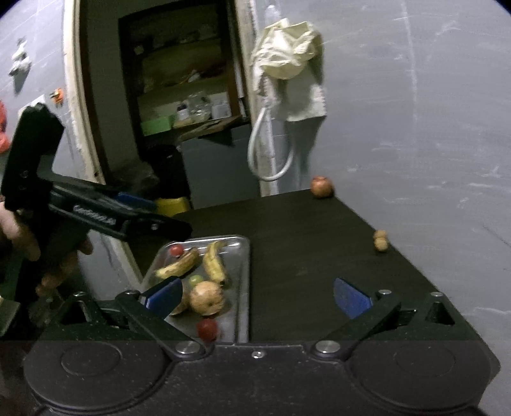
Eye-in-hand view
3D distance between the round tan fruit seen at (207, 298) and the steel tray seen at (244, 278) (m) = 0.09
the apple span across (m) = 0.07
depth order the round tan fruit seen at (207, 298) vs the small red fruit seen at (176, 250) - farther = small red fruit
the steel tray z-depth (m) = 0.40
